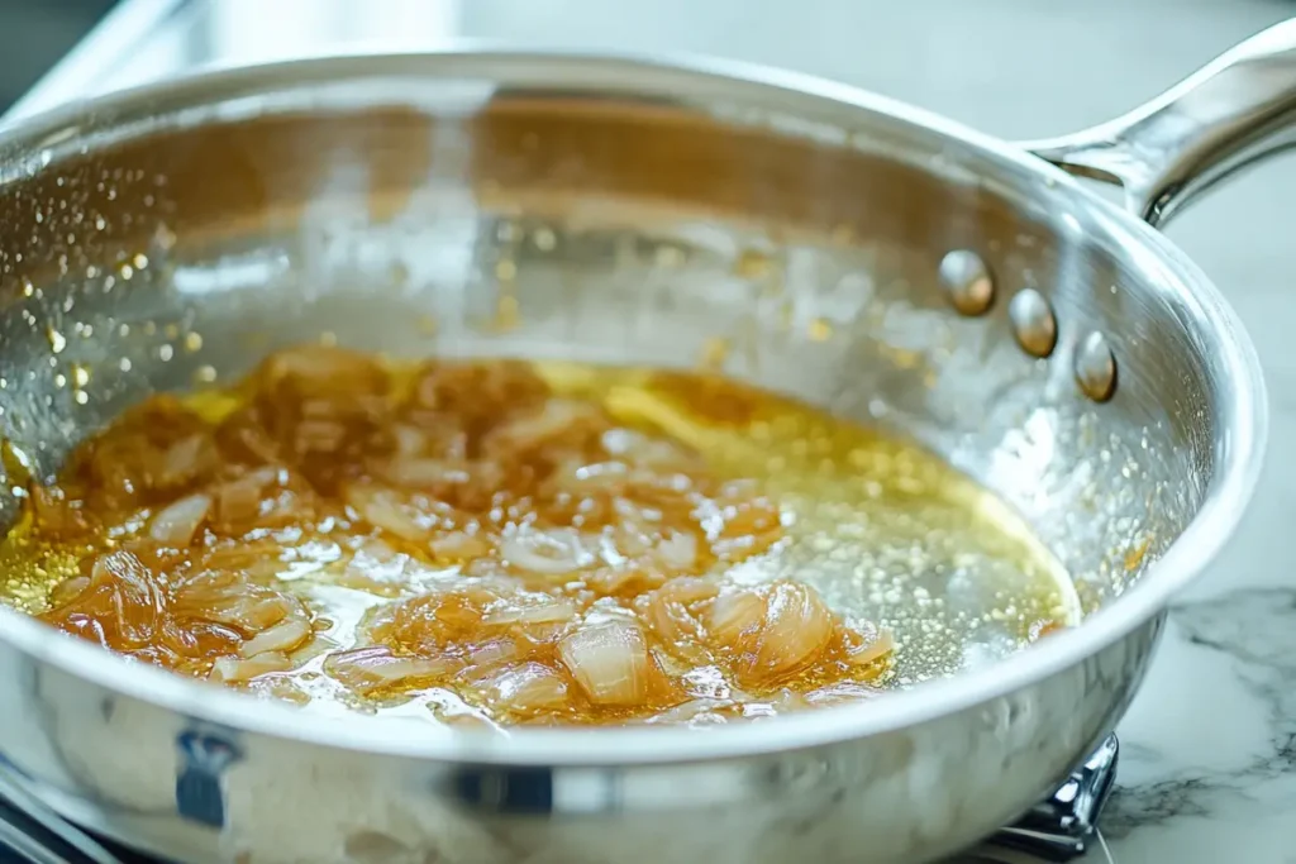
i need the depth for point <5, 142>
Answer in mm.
The camera is 597 mm from point <5, 142>.

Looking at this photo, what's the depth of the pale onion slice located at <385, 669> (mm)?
Around 546 mm.

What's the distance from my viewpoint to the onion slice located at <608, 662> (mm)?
Roughly 534 mm.

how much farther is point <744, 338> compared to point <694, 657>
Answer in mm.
It's 136 mm deeper.

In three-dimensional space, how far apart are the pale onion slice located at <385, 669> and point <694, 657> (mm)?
My estimate is 72 mm.

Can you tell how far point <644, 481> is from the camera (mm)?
Approximately 643 mm.

